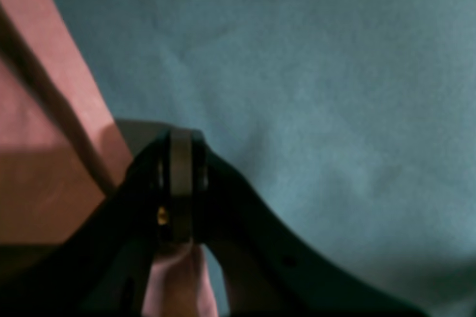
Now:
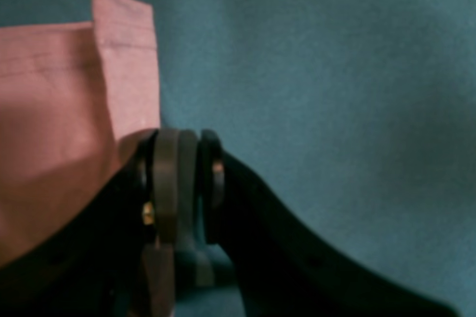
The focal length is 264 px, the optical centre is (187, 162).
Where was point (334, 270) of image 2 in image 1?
on the gripper
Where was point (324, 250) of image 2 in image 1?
on the gripper
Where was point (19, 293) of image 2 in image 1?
on the gripper
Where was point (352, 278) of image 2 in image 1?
on the gripper
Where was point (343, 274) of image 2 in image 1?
on the gripper
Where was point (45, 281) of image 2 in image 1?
on the gripper
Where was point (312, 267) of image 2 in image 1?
on the gripper
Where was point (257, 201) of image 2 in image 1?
on the gripper
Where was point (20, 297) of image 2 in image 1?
on the gripper
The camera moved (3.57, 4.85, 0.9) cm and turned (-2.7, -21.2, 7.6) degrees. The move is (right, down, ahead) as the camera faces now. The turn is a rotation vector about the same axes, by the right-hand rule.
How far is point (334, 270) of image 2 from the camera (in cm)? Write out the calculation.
Match in image 1: it moves with the camera, so can't triangulate
Depth by eye: about 5.3 cm
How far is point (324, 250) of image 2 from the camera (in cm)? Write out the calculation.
Match in image 1: it moves with the camera, so can't triangulate
Depth by eye: about 5.8 cm
